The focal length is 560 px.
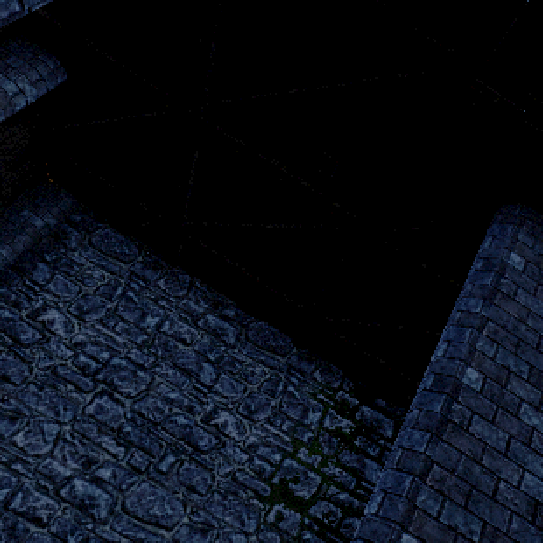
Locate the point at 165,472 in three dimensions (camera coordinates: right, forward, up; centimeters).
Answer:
(-161, 986, -327)

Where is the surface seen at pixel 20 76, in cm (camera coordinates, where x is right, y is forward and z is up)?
(-336, 836, 273)

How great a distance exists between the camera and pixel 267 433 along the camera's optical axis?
10.4 metres

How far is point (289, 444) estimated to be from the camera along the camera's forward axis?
34.2 feet

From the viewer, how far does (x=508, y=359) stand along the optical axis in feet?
16.1

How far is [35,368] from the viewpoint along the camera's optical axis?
405 inches

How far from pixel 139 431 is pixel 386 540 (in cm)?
676

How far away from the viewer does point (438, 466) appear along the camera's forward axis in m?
4.32

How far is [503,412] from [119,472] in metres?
6.98

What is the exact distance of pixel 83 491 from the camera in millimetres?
9537

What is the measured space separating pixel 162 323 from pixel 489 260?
700 cm

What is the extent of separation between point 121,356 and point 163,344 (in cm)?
73

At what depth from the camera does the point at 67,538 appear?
363 inches

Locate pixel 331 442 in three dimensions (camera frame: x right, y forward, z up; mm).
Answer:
(1223, 10580, -3166)

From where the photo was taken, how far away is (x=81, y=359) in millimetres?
10488

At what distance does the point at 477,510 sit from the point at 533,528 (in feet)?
1.64

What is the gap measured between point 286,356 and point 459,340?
6431mm

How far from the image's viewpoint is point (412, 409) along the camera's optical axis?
4825 millimetres
